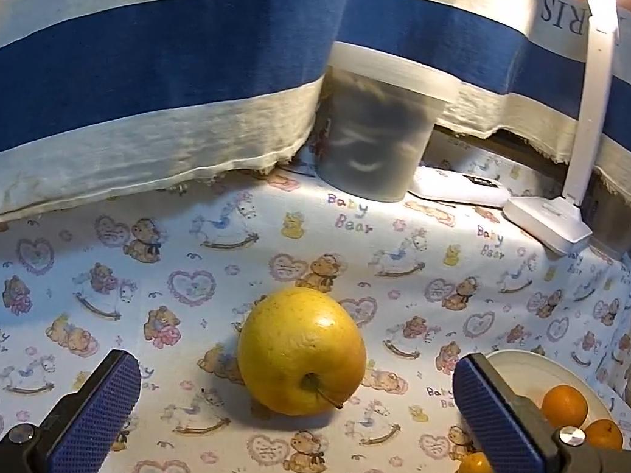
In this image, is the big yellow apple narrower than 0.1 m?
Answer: Yes.
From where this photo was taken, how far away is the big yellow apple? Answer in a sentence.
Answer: The depth of the big yellow apple is 0.223 m.
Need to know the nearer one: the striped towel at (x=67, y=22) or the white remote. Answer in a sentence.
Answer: Between the striped towel at (x=67, y=22) and the white remote, the lens is nearest to the striped towel.
